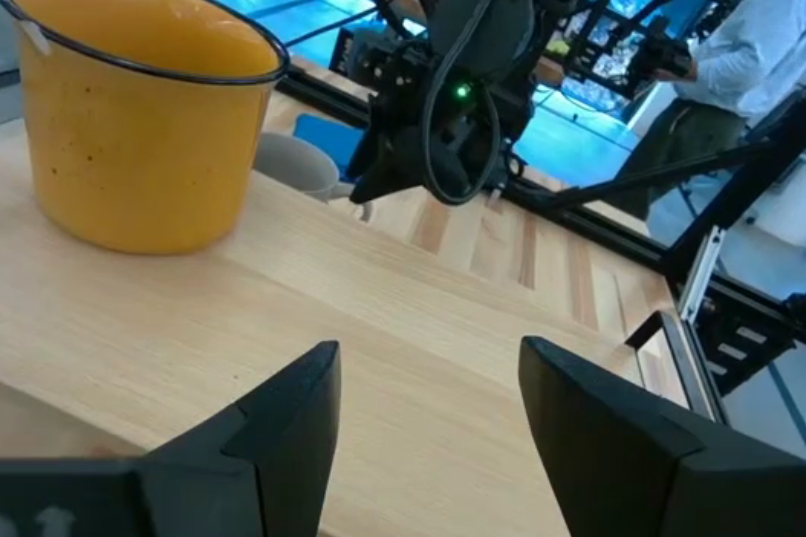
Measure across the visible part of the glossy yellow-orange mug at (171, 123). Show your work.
True size ≈ 9.7 cm
Opposite edges: (26, 123), (262, 123)
Size in the image = 262 - 26 = 236 px
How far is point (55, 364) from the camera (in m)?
0.187
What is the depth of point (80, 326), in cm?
20.4
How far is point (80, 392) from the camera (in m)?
0.183
